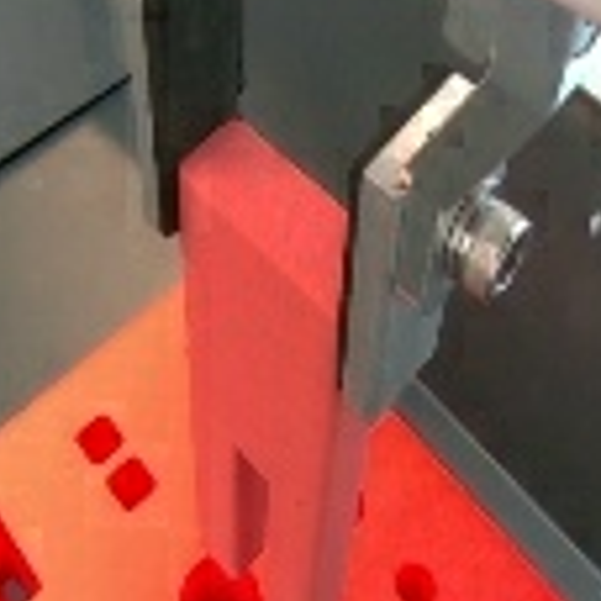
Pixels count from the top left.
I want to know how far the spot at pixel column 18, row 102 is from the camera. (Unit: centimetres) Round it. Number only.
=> 55
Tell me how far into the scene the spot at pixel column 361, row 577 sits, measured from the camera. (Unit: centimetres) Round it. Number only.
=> 36
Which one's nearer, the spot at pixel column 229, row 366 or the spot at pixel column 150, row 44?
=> spot at pixel column 150, row 44
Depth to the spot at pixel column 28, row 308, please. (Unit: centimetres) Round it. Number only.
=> 49
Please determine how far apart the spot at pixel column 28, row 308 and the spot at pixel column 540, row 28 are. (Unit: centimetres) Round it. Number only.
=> 43
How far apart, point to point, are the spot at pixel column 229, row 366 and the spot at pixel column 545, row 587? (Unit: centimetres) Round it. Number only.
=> 26
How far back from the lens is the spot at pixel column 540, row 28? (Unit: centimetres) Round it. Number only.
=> 10
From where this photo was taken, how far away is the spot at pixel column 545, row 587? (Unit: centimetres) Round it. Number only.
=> 37
